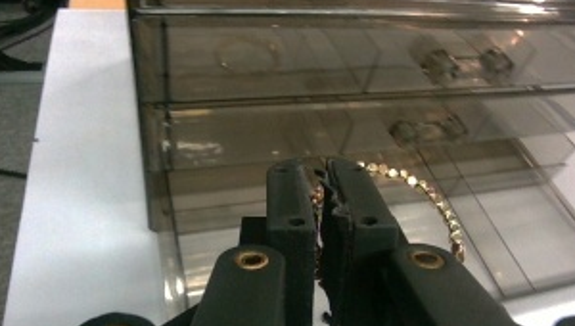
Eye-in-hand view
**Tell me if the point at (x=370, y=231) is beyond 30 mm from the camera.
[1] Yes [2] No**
[1]

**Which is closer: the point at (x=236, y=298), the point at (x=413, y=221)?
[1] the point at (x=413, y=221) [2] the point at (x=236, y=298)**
[2]

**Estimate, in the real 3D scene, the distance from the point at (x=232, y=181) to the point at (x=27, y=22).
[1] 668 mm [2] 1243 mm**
[2]

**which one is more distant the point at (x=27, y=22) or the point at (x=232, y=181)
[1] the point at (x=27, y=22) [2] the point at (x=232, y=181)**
[1]

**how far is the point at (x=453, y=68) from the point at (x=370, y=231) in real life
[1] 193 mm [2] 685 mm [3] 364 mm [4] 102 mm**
[4]

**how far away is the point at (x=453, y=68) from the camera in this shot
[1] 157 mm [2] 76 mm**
[1]

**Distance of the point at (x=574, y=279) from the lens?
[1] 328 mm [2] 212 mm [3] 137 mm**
[2]

